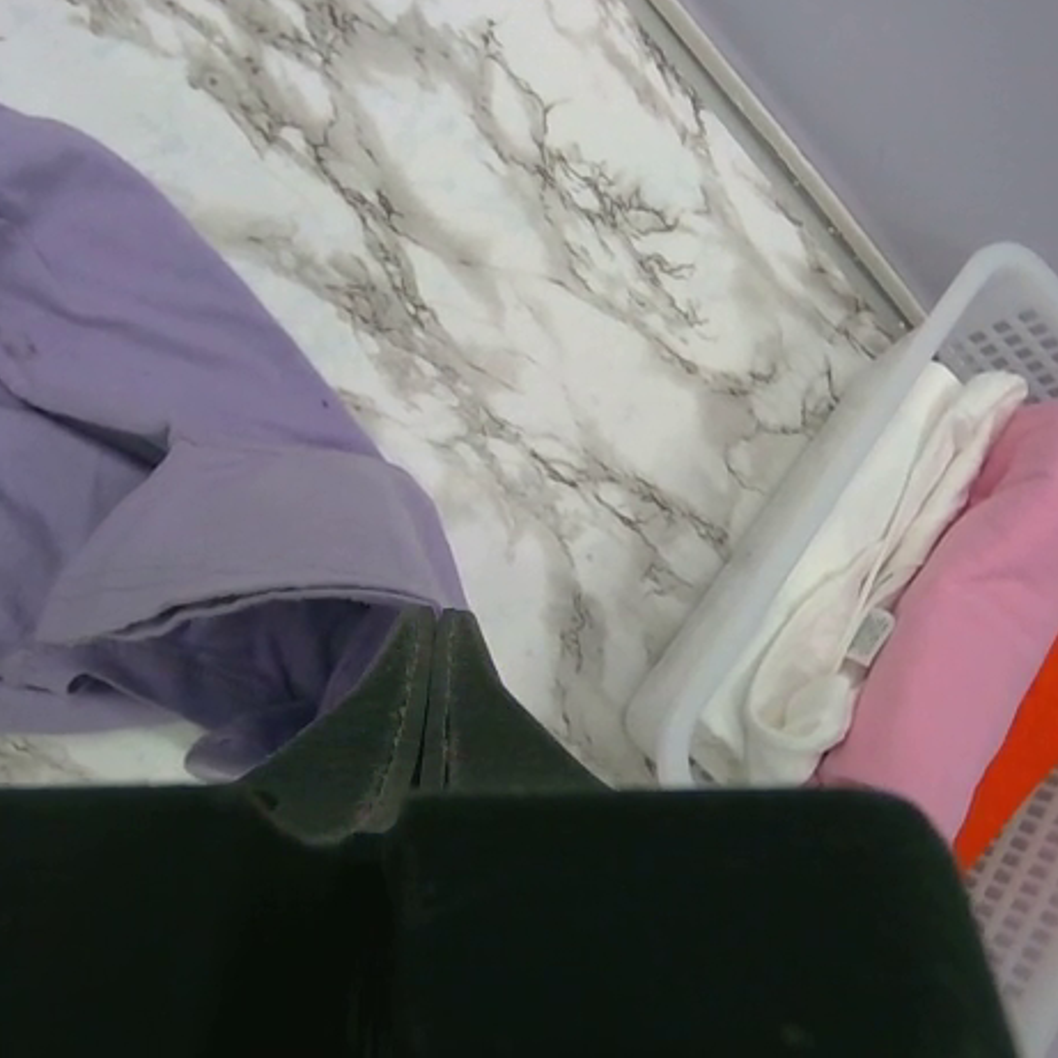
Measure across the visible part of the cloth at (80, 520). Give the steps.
True span ~ 23.8 cm
Edge pixels: (60, 729), (115, 160)
Span in the image = sqrt((115 - 60)**2 + (729 - 160)**2) = 572 px
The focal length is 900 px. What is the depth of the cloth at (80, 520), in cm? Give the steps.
Depth = focal length * true span / span in the image = 900 * 23.8 / 572 = 37.4 cm
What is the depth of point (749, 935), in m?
0.03
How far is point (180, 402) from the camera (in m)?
0.38
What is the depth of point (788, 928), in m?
0.03
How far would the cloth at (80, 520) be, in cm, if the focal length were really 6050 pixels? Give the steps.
Depth = focal length * true span / span in the image = 6050 * 23.8 / 572 = 251.7 cm
